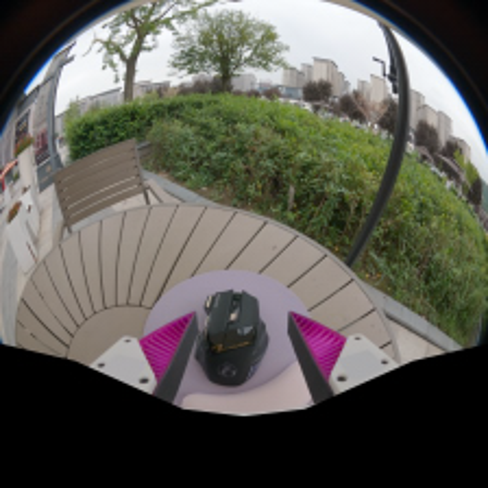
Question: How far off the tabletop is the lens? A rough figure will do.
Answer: 24 cm

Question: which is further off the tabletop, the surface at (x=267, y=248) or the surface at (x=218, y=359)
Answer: The surface at (x=218, y=359)

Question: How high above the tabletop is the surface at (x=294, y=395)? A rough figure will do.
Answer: 2 cm

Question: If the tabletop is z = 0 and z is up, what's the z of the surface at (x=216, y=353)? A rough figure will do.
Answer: 4 cm

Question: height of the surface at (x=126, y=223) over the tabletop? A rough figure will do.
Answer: 0 cm

